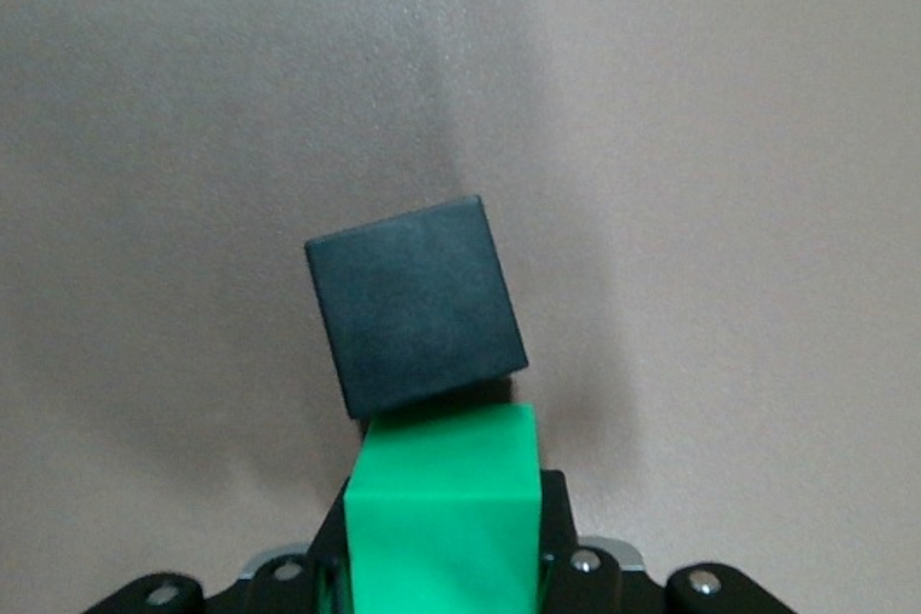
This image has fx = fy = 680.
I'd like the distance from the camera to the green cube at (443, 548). around 12.2 cm
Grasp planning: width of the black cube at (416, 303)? around 3.5 cm
